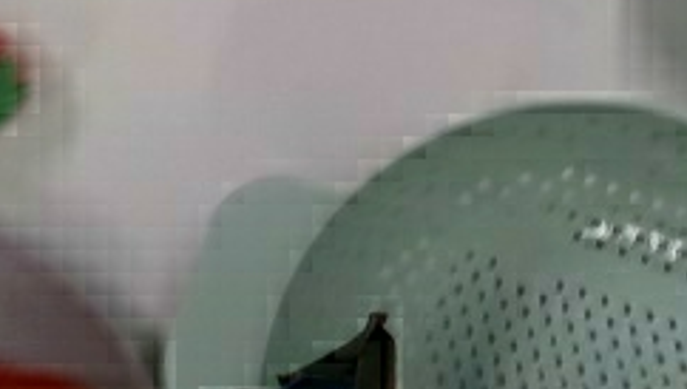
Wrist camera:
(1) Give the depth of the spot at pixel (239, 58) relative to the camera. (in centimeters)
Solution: The depth is 31.6 cm.
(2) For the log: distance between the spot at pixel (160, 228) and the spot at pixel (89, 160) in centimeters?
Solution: Just about 3.5 cm.
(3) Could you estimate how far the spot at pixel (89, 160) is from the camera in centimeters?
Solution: I'd say 31.9 cm.
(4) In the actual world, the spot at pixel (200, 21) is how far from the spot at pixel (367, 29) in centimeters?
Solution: Roughly 5.9 cm in a straight line.
